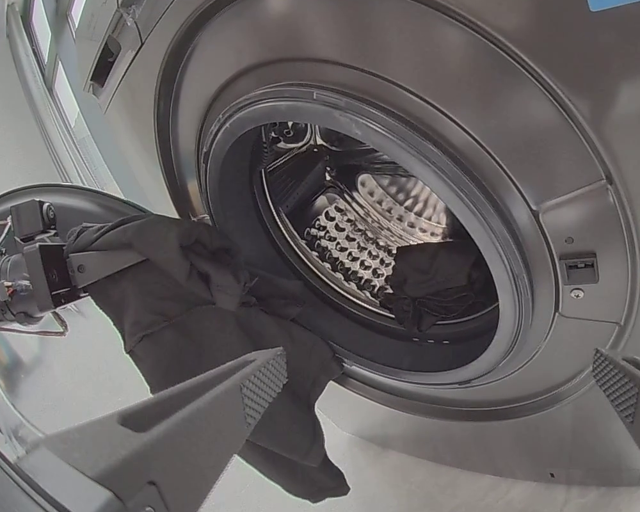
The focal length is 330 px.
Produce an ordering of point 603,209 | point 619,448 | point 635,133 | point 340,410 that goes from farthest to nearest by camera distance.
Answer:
point 340,410 → point 619,448 → point 603,209 → point 635,133

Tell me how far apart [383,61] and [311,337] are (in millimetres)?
322

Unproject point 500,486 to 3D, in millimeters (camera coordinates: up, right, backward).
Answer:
(-393, 254, -448)

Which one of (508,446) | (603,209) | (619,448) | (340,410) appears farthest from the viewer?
(340,410)

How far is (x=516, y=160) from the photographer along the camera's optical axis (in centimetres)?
13.9

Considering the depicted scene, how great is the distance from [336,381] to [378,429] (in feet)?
0.514

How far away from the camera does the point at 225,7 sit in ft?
0.587

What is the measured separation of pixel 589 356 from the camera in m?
0.189

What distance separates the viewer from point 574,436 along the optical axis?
10.51 inches

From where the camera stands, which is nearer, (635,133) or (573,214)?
(635,133)

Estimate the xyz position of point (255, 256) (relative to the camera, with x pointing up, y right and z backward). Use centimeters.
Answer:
(-0.1, -7.5, -40.3)

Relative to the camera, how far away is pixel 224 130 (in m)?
0.260

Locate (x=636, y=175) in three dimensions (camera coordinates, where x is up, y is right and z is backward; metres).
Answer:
(0.030, 0.136, -0.098)

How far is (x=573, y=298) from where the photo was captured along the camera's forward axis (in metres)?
0.168

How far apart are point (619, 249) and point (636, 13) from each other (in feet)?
0.390

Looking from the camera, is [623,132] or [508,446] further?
[508,446]

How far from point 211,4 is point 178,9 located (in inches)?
1.52

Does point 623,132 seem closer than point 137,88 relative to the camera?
Yes

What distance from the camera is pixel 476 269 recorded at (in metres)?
0.364

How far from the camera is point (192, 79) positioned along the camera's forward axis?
248mm

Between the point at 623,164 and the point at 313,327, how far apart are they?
0.371 meters

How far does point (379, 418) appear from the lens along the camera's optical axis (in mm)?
500

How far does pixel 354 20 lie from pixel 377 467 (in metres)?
0.707
